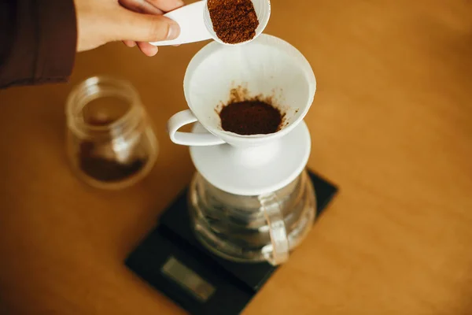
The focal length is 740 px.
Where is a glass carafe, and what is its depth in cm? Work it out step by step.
Position in the image: (252, 220)
Endpoints: (192, 220), (313, 219)
Span in the image = sqrt((313 - 192)^2 + (220 - 219)^2) = 121 px
True span ≈ 12.0 cm
Distance from the camera = focal length * true span / span in the image = 740 * 12.0 / 121 = 73.4 cm
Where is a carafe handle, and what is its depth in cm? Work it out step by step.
Position in the image: (275, 229)
Endpoints: (269, 194), (281, 263)
Span in the image = sqrt((281 - 269)^2 + (263 - 194)^2) = 70 px
True span ≈ 6.3 cm
Distance from the camera = focal length * true span / span in the image = 740 * 6.3 / 70 = 66.6 cm
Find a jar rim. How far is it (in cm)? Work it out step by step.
Position in the image: (86, 92)
Endpoints: (66, 110), (137, 92)
Span in the image = sqrt((137 - 66)^2 + (110 - 92)^2) = 73 px
True span ≈ 8.1 cm
Distance from the camera = focal length * true span / span in the image = 740 * 8.1 / 73 = 82.1 cm
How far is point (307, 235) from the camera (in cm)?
76.9
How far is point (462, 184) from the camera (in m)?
0.782
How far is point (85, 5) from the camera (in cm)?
66.6
